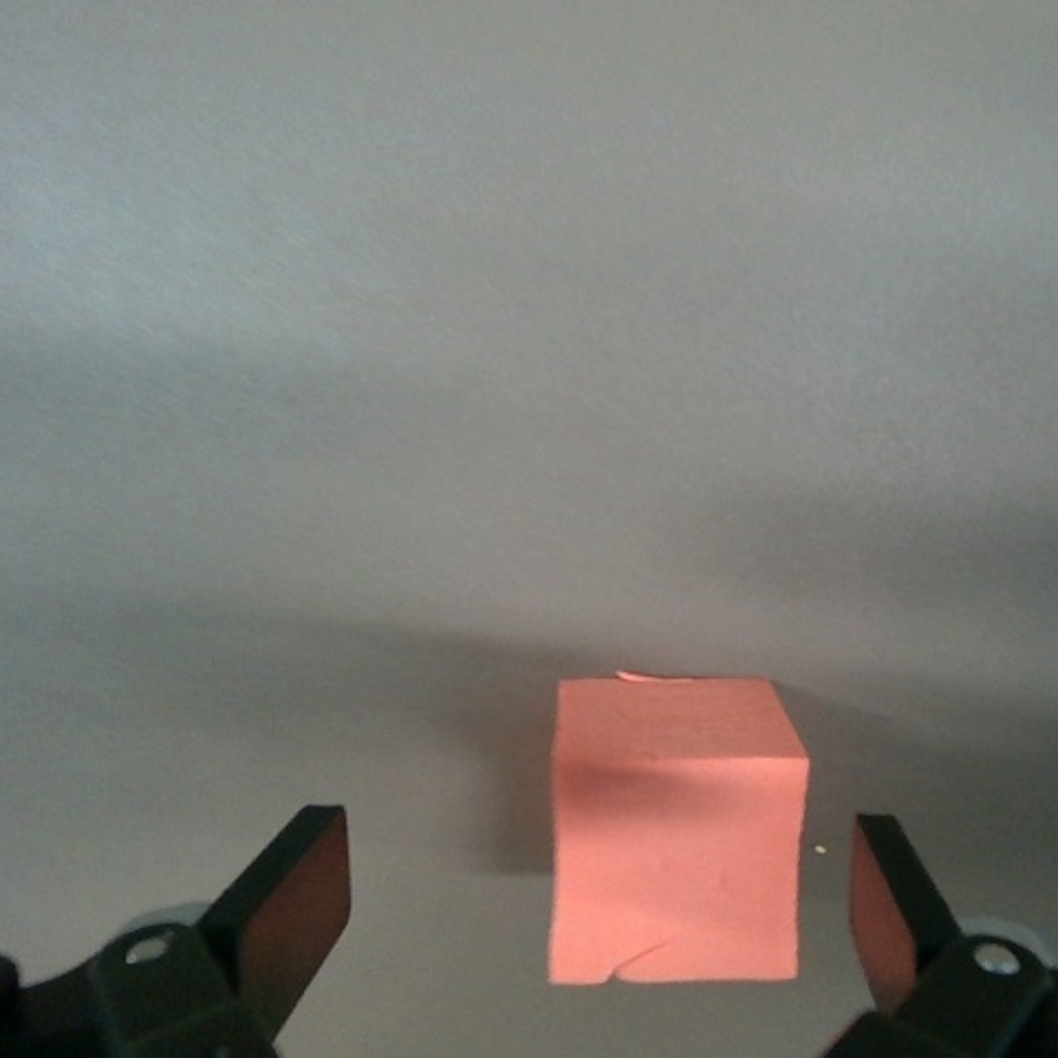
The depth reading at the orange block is 19.6 centimetres.
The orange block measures 5.6 centimetres across.
